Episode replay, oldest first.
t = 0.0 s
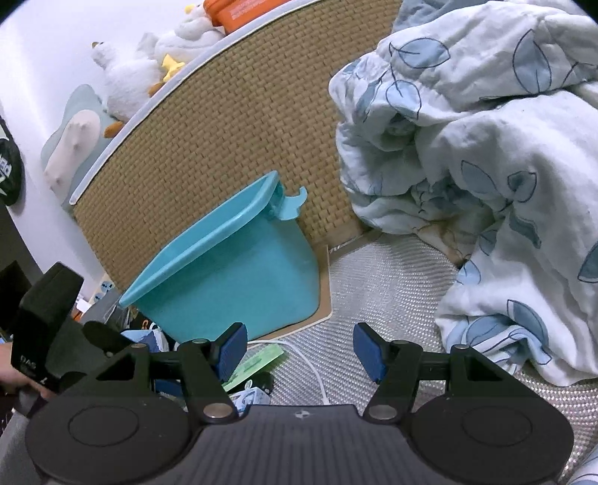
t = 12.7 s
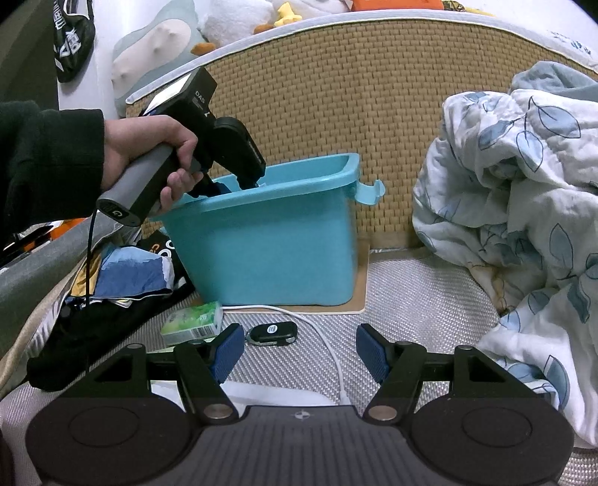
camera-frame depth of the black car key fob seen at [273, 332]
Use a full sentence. Seen from the camera, the black car key fob seen at [273, 332] lies at a depth of 28.8 cm.
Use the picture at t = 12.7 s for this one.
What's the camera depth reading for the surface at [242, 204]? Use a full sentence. From where the picture was taken, the surface at [242, 204] is about 26.6 cm away.
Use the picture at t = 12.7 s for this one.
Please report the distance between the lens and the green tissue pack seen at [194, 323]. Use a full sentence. The distance from the camera to the green tissue pack seen at [194, 323] comes out to 30.8 cm.
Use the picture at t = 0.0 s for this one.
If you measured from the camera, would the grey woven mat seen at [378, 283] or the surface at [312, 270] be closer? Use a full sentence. Weighing the grey woven mat seen at [378, 283] against the surface at [312, 270] for camera distance, the nearer is the grey woven mat seen at [378, 283].
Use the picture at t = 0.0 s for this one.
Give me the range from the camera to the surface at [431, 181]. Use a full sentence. Relative to the camera, the surface at [431, 181] sits at a depth of 21.4 cm.
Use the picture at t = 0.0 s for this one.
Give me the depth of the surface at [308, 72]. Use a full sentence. Looking through the camera, the surface at [308, 72] is about 38.5 cm away.
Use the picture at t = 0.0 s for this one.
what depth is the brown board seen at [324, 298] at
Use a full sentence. The z-distance from the camera to the brown board seen at [324, 298] is 35.1 cm.
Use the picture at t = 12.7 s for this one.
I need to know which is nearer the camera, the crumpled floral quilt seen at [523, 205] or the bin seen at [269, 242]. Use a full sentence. From the camera's viewpoint, the closer of the crumpled floral quilt seen at [523, 205] and the bin seen at [269, 242] is the crumpled floral quilt.
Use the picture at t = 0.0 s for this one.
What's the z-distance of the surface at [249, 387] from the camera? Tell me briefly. The surface at [249, 387] is at a depth of 27.0 cm.
